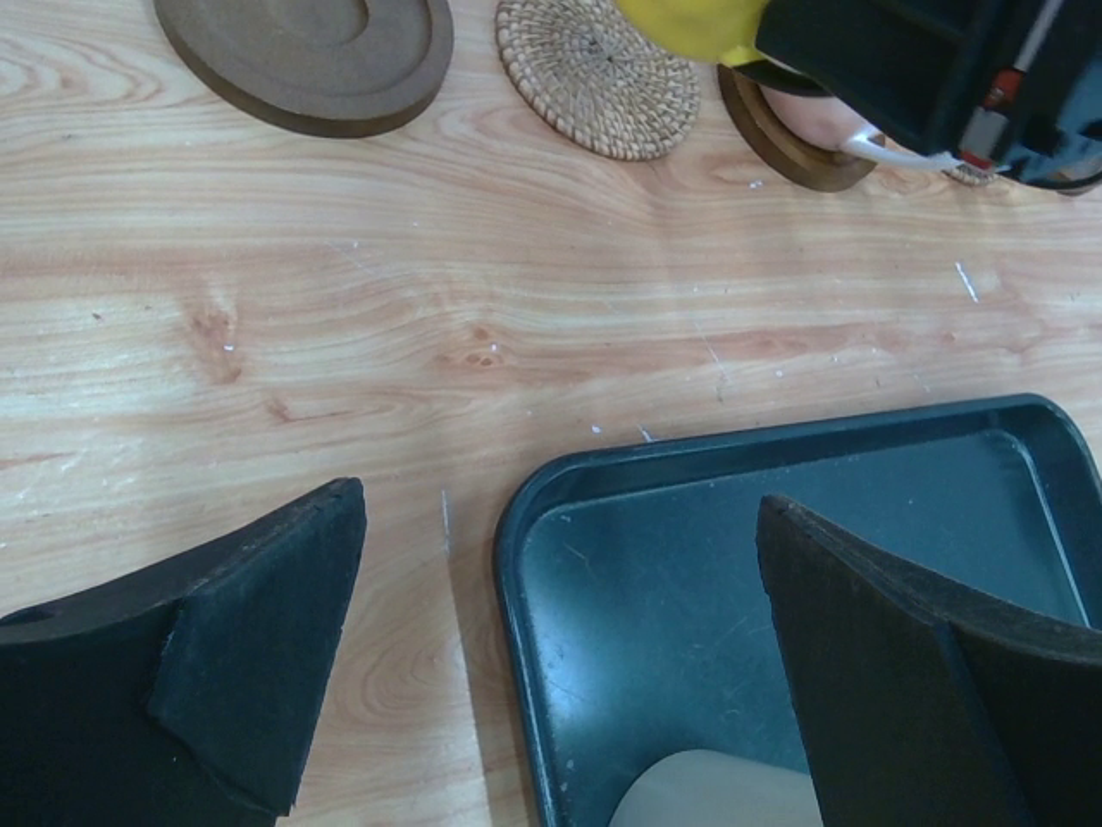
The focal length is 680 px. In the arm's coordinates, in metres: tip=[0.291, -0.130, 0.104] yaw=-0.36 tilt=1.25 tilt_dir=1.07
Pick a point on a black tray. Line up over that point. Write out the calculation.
Black tray: pixel (632, 595)
Where the gripper would land: (453, 558)
Gap right in the image ~ 0.071 m
Gap up in the image ~ -0.009 m
Image right, in the arm's axes = (cos(yaw), sin(yaw)) = (cos(-0.36), sin(-0.36)) = (0.936, -0.352)
Image up, in the arm's axes = (-sin(yaw), cos(yaw)) = (0.352, 0.936)
Move = gap right * image right + gap up * image up = 0.071 * (0.936, -0.352) + (-0.009) * (0.352, 0.936) = (0.063, -0.033) m
New position = tip + move = (0.291, -0.130) + (0.063, -0.033) = (0.354, -0.163) m
Length of the move = sqrt(0.063**2 + (-0.033)**2) = 0.071 m
Already lined up (within 0.02 m)? 0.071 >= 0.02, so no
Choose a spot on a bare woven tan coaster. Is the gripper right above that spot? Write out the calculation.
Bare woven tan coaster: pixel (591, 76)
Where the gripper would land: (453, 558)
Gap right in the image ~ 0.044 m
Gap up in the image ~ 0.221 m
Image right, in the arm's axes = (cos(yaw), sin(yaw)) = (cos(-0.36), sin(-0.36)) = (0.936, -0.352)
Image up, in the arm's axes = (-sin(yaw), cos(yaw)) = (0.352, 0.936)
Move = gap right * image right + gap up * image up = 0.044 * (0.936, -0.352) + 0.221 * (0.352, 0.936) = (0.119, 0.191) m
New position = tip + move = (0.291, -0.130) + (0.119, 0.191) = (0.410, 0.061) m
Length of the move = sqrt(0.119**2 + 0.191**2) = 0.225 m
Lined up (within 0.02 m)? 0.225 >= 0.02, so no
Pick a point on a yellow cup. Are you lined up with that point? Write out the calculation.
Yellow cup: pixel (701, 30)
Where the gripper would land: (453, 558)
Gap right in the image ~ 0.044 m
Gap up in the image ~ 0.156 m
Image right, in the arm's axes = (cos(yaw), sin(yaw)) = (cos(-0.36), sin(-0.36)) = (0.936, -0.352)
Image up, in the arm's axes = (-sin(yaw), cos(yaw)) = (0.352, 0.936)
Move = gap right * image right + gap up * image up = 0.044 * (0.936, -0.352) + 0.156 * (0.352, 0.936) = (0.096, 0.131) m
New position = tip + move = (0.291, -0.130) + (0.096, 0.131) = (0.387, 0.001) m
Length of the move = sqrt(0.096**2 + 0.131**2) = 0.162 m
Lined up (within 0.02 m)? 0.162 >= 0.02, so no
